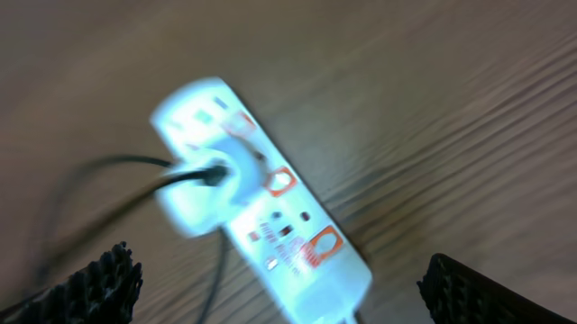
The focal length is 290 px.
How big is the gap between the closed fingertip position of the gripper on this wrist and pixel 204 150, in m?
0.12

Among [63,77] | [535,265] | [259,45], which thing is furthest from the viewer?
[63,77]

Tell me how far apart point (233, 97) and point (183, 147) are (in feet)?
0.19

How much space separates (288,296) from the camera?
207mm

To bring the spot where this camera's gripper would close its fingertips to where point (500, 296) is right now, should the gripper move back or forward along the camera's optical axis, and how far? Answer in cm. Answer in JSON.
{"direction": "back", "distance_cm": 2.9}

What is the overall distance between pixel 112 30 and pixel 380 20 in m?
0.26

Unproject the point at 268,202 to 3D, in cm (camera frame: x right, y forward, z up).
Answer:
(-1.3, 21.5, -3.1)

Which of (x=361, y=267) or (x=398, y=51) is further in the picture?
(x=398, y=51)

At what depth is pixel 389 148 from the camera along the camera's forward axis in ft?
0.76

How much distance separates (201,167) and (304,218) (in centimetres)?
8.0

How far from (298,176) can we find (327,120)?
0.05m

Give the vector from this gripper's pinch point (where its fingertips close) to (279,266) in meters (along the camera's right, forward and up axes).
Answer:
(-0.005, 0.115, -0.042)

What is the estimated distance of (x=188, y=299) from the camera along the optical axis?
246mm

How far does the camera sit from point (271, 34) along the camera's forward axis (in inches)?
10.21

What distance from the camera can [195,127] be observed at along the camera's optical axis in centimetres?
23.0

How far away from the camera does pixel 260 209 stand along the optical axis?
0.22 m

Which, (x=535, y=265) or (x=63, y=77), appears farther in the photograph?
(x=63, y=77)

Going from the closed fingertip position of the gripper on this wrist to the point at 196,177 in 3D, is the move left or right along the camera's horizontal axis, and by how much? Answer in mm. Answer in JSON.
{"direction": "left", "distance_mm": 59}

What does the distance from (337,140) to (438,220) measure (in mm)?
97

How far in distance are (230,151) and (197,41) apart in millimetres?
139

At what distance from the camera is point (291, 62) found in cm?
25.3

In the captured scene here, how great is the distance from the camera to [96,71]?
290mm

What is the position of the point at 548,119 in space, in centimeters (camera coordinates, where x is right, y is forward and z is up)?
(19.2, 21.2, 3.0)

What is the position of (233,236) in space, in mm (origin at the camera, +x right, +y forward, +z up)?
(-40, 219, -57)

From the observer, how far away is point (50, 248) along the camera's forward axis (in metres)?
0.28

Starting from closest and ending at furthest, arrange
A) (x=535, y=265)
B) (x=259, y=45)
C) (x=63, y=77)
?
(x=535, y=265) < (x=259, y=45) < (x=63, y=77)
